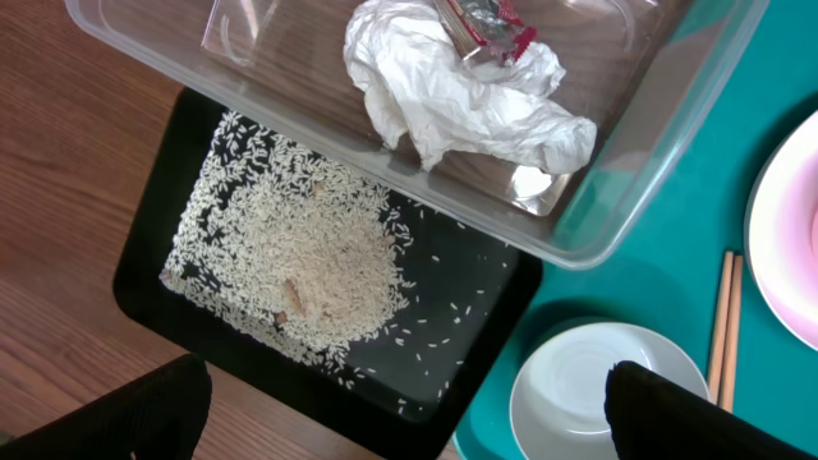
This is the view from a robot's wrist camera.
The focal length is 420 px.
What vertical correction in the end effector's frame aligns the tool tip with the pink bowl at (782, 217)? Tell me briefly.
It's 3.5 cm down.

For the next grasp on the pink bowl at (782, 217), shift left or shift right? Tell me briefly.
My answer: right.

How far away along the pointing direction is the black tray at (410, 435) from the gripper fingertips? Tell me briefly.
That'd be 15.0 cm.

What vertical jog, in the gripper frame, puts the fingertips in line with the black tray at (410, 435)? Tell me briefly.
Move the gripper 21.4 cm down.

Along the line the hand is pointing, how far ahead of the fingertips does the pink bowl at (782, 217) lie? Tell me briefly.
About 16.9 cm along the axis.

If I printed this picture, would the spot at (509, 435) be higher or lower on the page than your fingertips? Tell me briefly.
In the picture, the spot at (509, 435) appears lower than the fingertips.

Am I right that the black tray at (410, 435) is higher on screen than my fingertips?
No.

